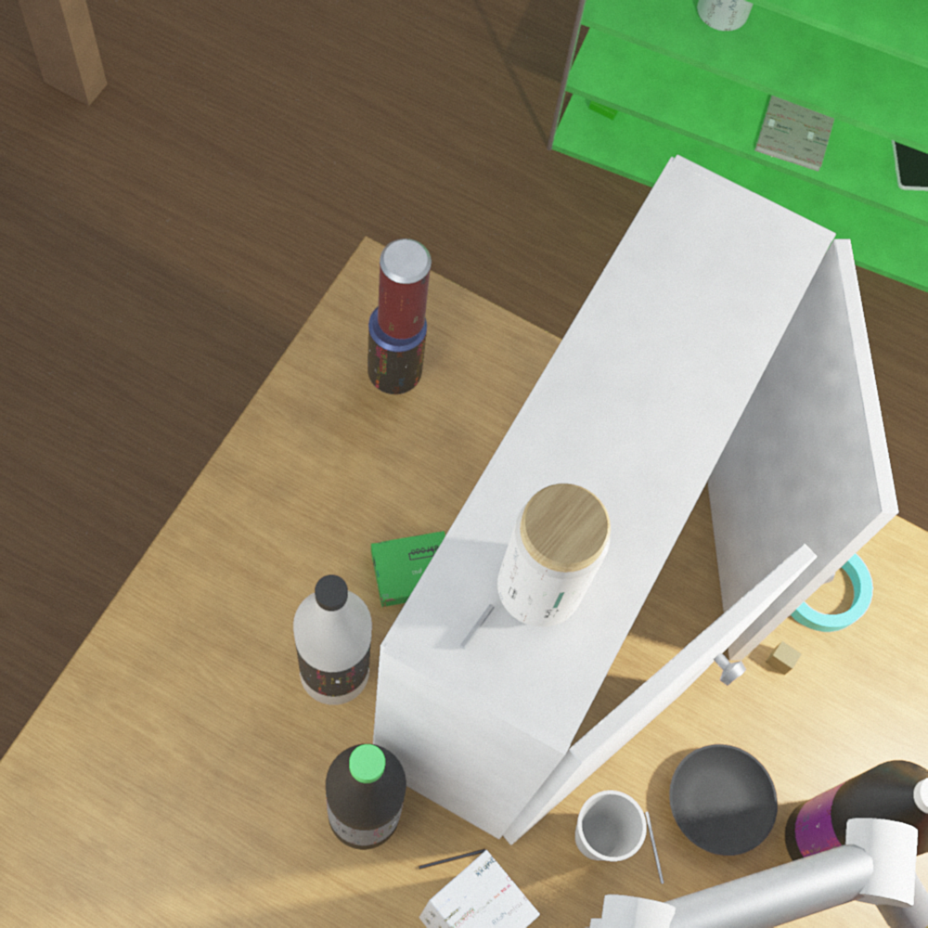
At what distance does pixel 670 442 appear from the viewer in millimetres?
1121

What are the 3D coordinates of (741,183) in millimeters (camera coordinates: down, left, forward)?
(-539, -533, 2651)

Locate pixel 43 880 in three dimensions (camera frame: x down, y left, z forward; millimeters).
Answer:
(426, 431, 1415)

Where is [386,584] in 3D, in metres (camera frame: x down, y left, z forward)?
(0.134, 0.086, 1.535)

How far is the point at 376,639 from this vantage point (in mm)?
1537

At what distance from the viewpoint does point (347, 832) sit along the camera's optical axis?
1.352 metres

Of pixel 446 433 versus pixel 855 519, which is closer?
pixel 855 519

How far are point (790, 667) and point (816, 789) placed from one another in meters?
0.134

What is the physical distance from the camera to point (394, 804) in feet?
4.193

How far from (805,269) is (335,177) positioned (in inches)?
61.18

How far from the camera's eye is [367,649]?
1.379 metres

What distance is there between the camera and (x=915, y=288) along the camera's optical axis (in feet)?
8.561

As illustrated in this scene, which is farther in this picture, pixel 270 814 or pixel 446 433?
pixel 446 433

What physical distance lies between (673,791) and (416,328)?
1.879 feet

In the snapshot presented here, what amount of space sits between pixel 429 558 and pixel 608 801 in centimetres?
33.1

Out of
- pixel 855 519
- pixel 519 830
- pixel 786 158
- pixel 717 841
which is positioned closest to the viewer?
pixel 855 519

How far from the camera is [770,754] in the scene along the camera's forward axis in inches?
59.93

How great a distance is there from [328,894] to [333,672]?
247mm

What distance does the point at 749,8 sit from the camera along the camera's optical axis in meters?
2.297

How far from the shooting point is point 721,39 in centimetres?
232.5

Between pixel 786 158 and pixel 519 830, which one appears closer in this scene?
pixel 519 830

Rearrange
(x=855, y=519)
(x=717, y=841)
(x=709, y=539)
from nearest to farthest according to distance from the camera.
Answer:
(x=855, y=519) < (x=717, y=841) < (x=709, y=539)

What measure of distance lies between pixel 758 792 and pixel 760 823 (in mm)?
33
